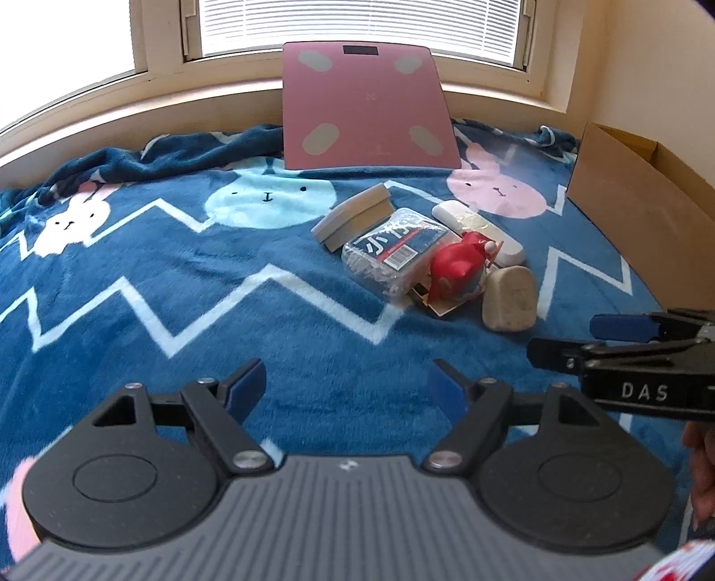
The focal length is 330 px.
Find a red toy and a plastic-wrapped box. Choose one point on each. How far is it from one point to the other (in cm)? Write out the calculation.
Red toy: pixel (458, 267), depth ≈ 23.4 cm
Plastic-wrapped box: pixel (388, 259), depth ≈ 24.4 cm
Gap in the image plane ≈ 5.1 cm
Depth gap = 24.4 - 23.4 = 1.0 cm
Straight-line distance = √(gap in the image plane² + depth gap²) = √(5.1² + 1.0²) = 5.2 cm
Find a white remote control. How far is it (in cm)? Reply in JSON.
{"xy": [450, 212], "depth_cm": 33.8}
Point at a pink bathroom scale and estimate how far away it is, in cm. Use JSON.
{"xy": [358, 103], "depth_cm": 44.6}
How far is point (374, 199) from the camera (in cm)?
27.6
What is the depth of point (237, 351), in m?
0.222
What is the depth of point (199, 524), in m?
0.040
